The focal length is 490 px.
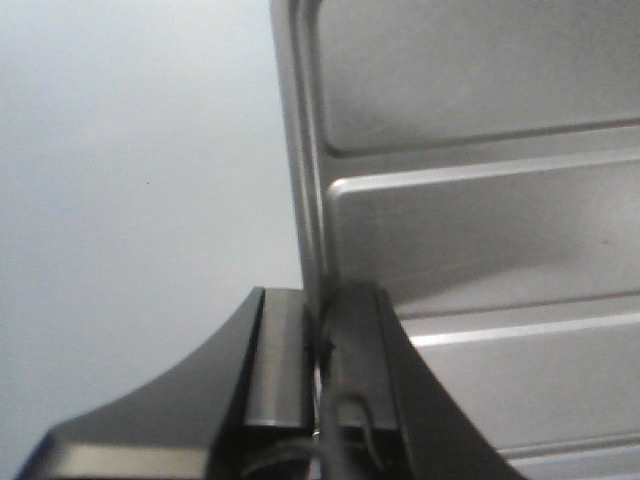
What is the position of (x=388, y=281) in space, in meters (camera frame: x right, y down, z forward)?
(0.019, 0.015, 0.118)

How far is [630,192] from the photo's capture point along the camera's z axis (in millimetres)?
116

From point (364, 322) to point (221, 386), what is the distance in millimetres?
33

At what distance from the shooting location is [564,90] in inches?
4.27

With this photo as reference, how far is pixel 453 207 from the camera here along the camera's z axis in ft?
0.374

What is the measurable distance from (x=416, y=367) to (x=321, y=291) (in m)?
0.034

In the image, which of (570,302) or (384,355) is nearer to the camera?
(384,355)

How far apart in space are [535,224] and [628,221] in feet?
0.073

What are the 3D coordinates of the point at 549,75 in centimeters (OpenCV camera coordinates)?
(5.2, -3.1, 10.7)

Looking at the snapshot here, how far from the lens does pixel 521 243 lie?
4.66 inches

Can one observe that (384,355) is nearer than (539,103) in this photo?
Yes

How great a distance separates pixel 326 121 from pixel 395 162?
18 mm

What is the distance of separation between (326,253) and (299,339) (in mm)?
23

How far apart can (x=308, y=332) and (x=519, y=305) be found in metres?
0.057

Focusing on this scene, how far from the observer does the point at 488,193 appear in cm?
11.4

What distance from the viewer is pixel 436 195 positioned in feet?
0.370

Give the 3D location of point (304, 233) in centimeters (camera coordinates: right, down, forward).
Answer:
(-0.1, 0.3, 10.7)

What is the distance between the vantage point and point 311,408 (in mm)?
80

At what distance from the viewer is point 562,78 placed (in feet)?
0.353

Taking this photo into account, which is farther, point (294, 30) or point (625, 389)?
point (625, 389)

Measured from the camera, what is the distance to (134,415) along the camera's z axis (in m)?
0.061
